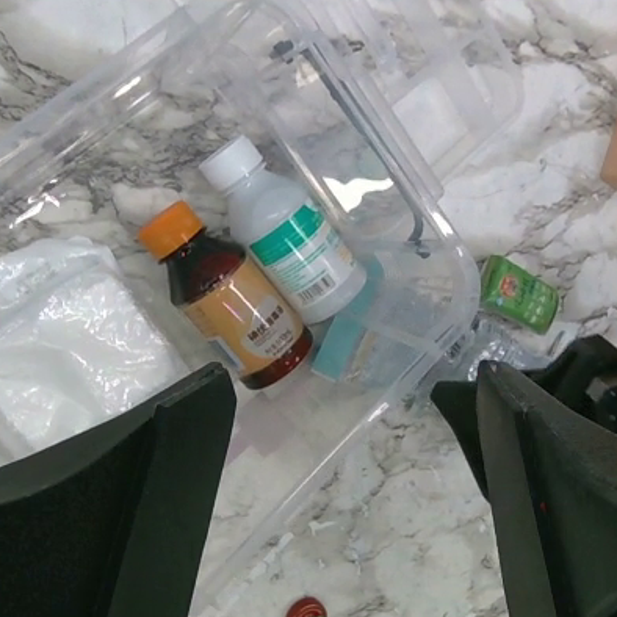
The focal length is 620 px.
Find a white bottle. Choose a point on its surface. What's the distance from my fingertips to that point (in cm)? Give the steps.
Where the fingertips would meet: pixel (353, 374), depth ≈ 14.9 cm
White bottle: pixel (274, 218), depth ≈ 30.2 cm
Forward = object depth − fingertip depth = 30.2 − 14.9 = 15.3 cm
Right of the fingertips ≈ -4.6 cm
Down from the fingertips ≈ -5.7 cm
Distance = √(forward² + right² + down²) = √(15.3² + (-4.6)² + (-5.7)²) = 17.0 cm
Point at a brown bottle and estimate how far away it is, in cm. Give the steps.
Pixel: (218, 288)
Edge pixels: (157, 217), (289, 371)
Size in the image = √((289 − 157)² + (371 − 217)²) = 203 px
True size ≈ 9.8 cm
Distance from the camera = focal length × true size / size in the image = 620 × 9.8 / 203 = 29.9 cm
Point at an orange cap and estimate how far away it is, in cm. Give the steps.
Pixel: (169, 230)
Edge pixels: (146, 248), (193, 211)
Size in the image = √((193 − 146)² + (248 − 211)²) = 60 px
True size ≈ 2.8 cm
Distance from the camera = focal length × true size / size in the image = 620 × 2.8 / 60 = 28.9 cm
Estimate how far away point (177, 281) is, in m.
0.293
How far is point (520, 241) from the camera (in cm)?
43.4
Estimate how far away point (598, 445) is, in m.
0.092
